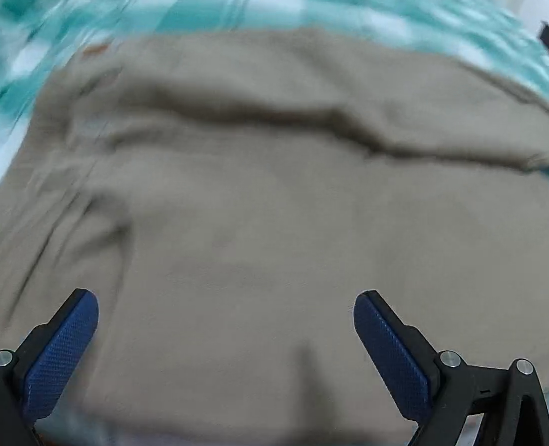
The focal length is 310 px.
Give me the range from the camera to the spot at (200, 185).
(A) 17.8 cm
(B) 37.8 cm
(A)
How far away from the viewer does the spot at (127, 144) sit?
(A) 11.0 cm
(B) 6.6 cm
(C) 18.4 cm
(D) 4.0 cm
(C)
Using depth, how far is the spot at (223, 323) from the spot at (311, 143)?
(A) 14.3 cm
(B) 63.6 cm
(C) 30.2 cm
(A)
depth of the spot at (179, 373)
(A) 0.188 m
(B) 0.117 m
(B)
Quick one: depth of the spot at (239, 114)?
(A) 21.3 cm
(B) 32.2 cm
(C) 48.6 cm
(A)
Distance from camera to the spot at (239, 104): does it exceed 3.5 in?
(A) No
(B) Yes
(B)
